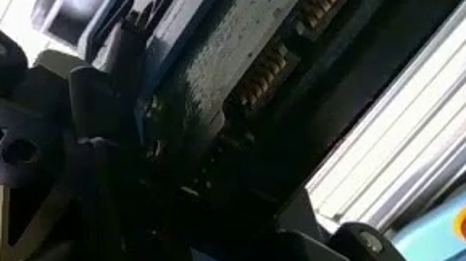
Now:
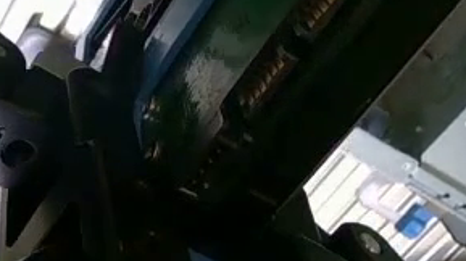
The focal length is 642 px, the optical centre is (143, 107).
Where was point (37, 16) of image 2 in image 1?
out of view
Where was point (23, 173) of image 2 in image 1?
on the gripper
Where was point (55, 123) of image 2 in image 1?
on the gripper
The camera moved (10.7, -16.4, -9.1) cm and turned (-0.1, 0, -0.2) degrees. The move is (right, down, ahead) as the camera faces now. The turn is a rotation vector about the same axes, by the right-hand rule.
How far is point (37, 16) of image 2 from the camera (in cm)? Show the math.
Same point in image 1: out of view, so can't triangulate
Depth ≈ 48.2 cm
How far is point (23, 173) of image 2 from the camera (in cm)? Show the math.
Same point in image 1: it moves with the camera, so can't triangulate
Depth ≈ 11.2 cm
